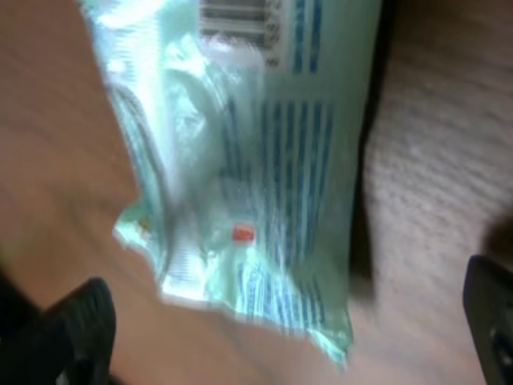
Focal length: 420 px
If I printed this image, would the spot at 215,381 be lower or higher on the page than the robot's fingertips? Lower
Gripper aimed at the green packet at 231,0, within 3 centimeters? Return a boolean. False
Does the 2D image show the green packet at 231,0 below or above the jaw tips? Above
